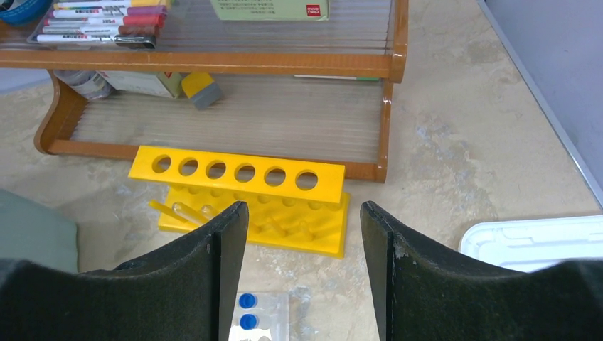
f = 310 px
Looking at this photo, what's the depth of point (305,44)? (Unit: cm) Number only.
28.5

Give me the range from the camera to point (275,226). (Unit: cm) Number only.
34.7

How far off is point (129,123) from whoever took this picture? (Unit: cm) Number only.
46.6

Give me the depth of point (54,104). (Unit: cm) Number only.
44.8

